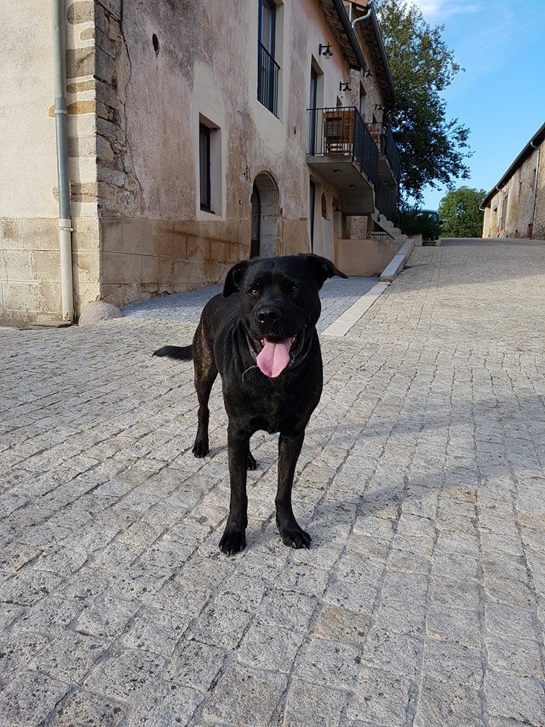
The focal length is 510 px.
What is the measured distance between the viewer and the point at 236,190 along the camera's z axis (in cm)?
1121

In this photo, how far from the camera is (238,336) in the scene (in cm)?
229

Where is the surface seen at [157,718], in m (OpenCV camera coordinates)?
(-0.31, 0.96, 1.37)

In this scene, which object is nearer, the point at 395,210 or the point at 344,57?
the point at 344,57

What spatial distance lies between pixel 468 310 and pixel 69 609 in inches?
324

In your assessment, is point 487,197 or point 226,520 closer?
point 226,520

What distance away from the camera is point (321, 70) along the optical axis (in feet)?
53.5

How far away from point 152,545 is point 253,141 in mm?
11370

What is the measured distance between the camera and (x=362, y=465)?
10.1 feet

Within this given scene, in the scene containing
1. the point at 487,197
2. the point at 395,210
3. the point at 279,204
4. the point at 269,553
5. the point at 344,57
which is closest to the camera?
the point at 269,553

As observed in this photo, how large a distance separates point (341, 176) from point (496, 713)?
1736 centimetres

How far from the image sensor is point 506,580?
79.5 inches

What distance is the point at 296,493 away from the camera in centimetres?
269

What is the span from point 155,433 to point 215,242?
753cm

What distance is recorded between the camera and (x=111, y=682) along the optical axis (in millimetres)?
1477

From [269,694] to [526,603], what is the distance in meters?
1.05

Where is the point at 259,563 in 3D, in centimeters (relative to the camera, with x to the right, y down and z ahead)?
(-5, 81, 208)

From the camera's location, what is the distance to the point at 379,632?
171 centimetres

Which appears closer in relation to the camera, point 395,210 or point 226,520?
point 226,520

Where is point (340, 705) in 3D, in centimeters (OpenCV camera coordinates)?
(19, 96, 143)

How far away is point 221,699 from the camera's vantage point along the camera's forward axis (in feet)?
4.72

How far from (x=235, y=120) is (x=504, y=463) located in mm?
9991

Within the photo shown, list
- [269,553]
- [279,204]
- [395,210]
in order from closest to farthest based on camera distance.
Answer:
[269,553] < [279,204] < [395,210]
